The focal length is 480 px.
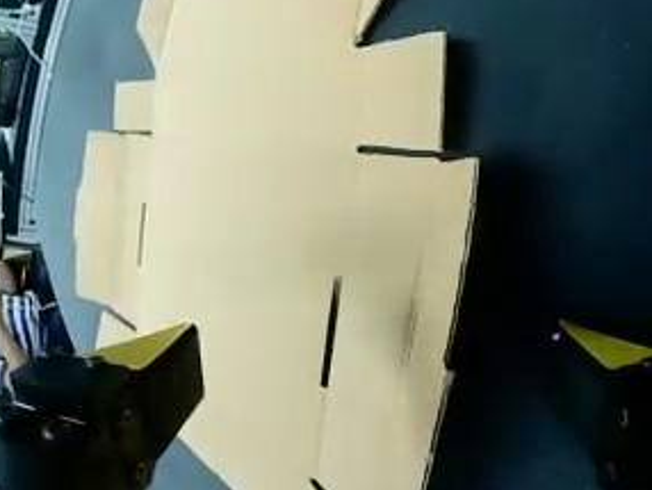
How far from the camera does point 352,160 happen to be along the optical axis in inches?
6.64

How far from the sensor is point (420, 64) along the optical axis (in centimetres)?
14.4

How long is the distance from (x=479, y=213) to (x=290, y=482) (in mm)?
150

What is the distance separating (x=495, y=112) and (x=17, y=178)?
4.791 ft

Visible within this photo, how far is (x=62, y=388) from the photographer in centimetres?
6.5

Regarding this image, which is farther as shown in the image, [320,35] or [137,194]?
[137,194]

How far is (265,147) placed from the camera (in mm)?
207

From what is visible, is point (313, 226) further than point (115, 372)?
Yes

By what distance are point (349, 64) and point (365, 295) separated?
0.084 metres

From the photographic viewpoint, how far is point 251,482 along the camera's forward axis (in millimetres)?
227

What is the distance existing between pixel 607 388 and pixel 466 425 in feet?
0.233

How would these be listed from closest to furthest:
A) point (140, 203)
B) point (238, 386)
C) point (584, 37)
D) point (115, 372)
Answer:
point (115, 372) → point (584, 37) → point (238, 386) → point (140, 203)

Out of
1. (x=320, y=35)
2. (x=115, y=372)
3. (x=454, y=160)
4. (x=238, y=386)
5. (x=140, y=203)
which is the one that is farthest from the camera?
(x=140, y=203)

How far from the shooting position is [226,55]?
0.233 metres

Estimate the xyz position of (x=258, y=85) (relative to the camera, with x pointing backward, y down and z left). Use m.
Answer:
(-0.211, -0.072, 0.032)

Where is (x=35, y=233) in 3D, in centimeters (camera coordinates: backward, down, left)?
(-130.2, 0.1, 90.6)

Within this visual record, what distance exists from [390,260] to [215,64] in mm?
155

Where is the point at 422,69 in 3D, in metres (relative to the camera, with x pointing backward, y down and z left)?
(-0.144, -0.056, -0.031)

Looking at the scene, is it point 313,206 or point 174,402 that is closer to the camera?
point 174,402

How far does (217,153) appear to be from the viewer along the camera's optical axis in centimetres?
23.7

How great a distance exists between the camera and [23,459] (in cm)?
5.4

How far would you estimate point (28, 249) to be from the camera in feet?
6.273

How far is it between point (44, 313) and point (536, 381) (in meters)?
1.900
